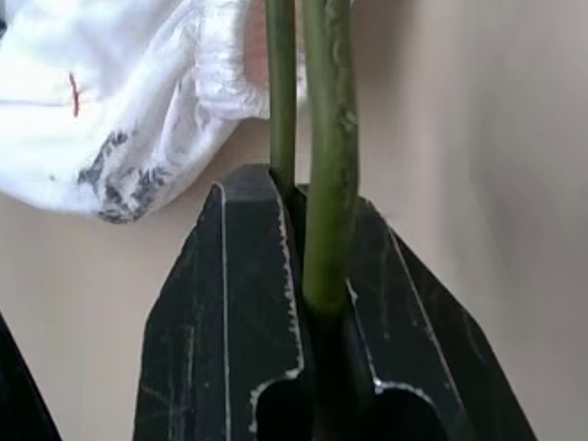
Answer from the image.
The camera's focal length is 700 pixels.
the surface at (411,47) depth from viewpoint (cm) = 13.2
the surface at (112,84) depth from viewpoint (cm) = 15.2
the surface at (182,304) depth from viewpoint (cm) = 6.6
the surface at (333,47) depth from viewpoint (cm) = 6.0
